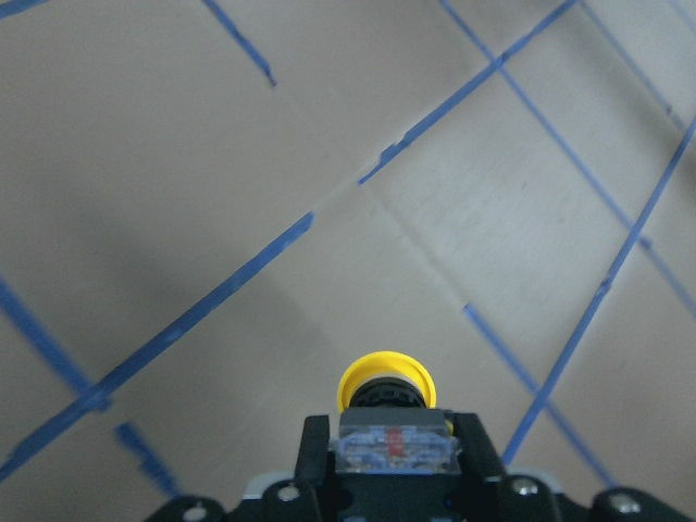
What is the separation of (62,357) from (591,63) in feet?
2.210

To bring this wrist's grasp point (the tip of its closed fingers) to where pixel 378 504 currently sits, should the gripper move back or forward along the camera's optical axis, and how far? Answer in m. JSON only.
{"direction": "back", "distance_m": 0.032}

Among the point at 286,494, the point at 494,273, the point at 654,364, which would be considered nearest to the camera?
the point at 286,494

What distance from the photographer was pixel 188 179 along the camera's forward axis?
1.161ft

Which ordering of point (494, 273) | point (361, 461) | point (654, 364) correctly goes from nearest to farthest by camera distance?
1. point (361, 461)
2. point (494, 273)
3. point (654, 364)

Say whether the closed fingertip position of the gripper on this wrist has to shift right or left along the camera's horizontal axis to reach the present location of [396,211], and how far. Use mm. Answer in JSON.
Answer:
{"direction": "right", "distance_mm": 26}

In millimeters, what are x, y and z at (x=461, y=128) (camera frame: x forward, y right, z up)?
(498, 109, 132)

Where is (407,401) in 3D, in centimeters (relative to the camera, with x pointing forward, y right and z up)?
(17.2, 1.9, -4.7)

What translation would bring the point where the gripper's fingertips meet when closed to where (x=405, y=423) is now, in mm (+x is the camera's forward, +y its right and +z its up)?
(-13, 3, 11)

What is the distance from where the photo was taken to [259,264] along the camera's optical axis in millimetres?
356

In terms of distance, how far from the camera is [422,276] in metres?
0.416

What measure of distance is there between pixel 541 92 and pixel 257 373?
1.508 ft

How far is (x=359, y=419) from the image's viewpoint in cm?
15.0

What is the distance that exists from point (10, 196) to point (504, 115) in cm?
44.9

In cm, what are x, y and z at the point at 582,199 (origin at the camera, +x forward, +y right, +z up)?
(54.7, 25.1, 6.9)

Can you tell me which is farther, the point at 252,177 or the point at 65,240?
the point at 252,177

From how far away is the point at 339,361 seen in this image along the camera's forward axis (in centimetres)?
35.9

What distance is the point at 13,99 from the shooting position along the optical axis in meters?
0.319

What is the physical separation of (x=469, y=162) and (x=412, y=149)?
0.212 ft

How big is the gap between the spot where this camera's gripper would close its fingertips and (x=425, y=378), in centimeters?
3.6

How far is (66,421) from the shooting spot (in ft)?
0.903

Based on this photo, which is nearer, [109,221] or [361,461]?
[361,461]

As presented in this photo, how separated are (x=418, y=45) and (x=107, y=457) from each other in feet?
1.474

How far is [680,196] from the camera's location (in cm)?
64.0

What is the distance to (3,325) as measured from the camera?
27.7cm

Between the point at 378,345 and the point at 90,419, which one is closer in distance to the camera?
the point at 90,419

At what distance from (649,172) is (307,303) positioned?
1.656 ft
